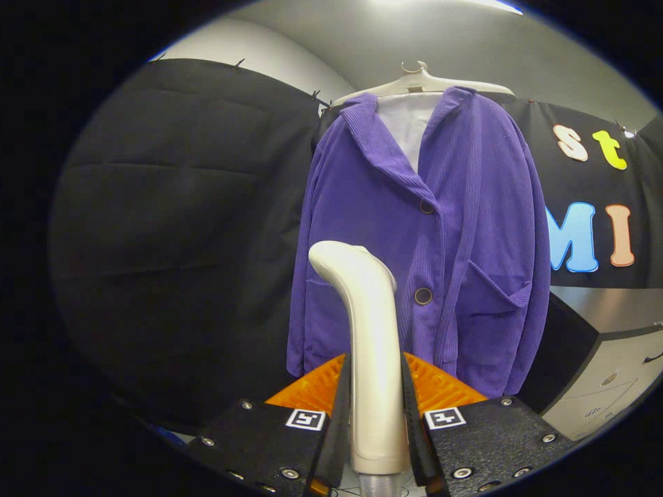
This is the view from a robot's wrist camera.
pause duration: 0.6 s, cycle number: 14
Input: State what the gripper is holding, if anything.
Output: The gripper is holding a cream-white device with a curved head, which looks like a garment steamer.
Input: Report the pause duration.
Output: 0.6 s
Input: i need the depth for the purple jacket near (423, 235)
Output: 10.0 in
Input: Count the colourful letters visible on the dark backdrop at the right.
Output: Four letters
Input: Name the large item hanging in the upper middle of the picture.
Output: It is a purple jacket on a hanger.
